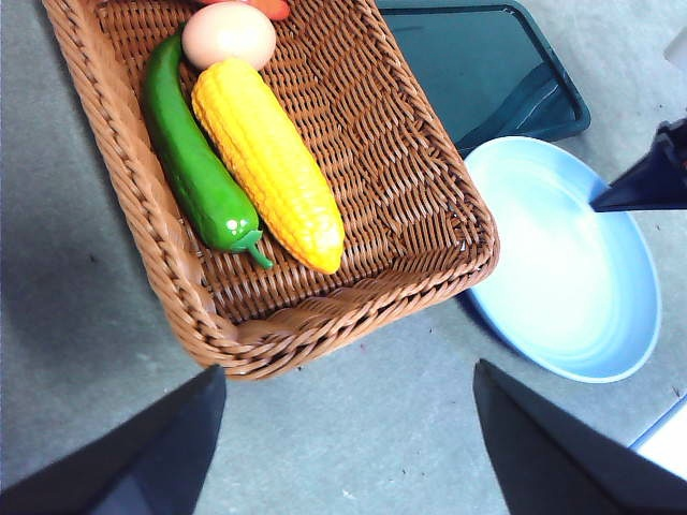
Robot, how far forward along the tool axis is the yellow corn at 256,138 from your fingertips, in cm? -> 17.4
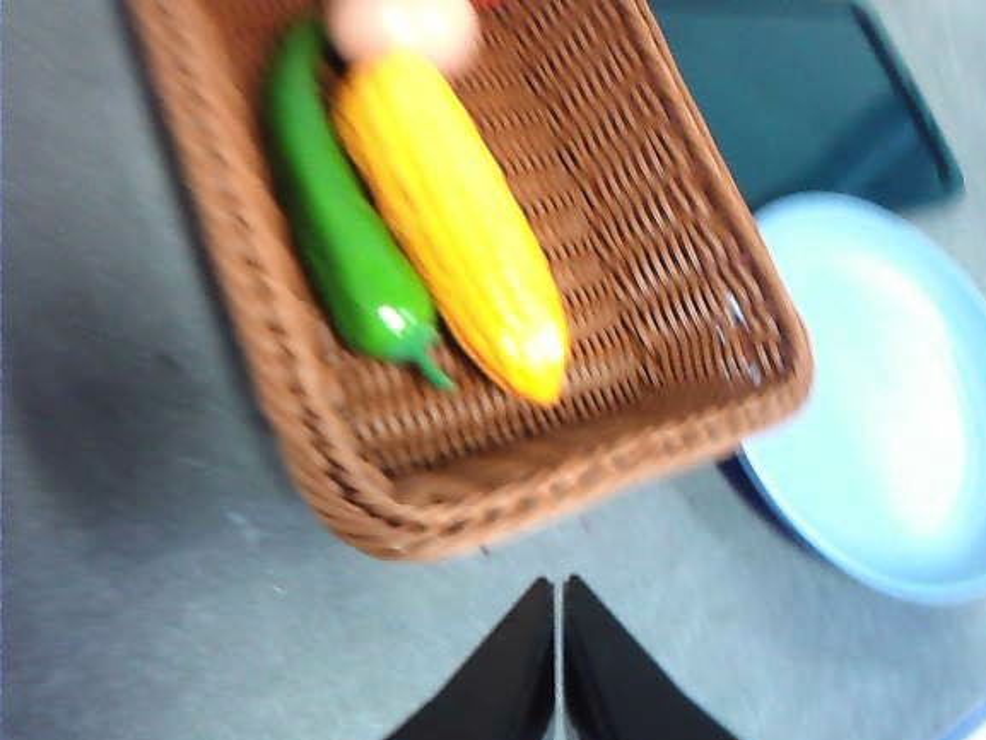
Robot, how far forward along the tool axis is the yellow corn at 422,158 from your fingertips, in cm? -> 18.1
